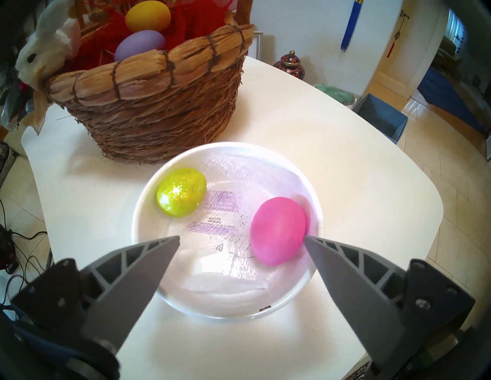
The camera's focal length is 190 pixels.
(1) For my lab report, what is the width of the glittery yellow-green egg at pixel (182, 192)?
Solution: 43 millimetres
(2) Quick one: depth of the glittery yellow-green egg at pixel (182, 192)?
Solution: 141 millimetres
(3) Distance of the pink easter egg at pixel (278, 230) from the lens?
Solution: 129 millimetres
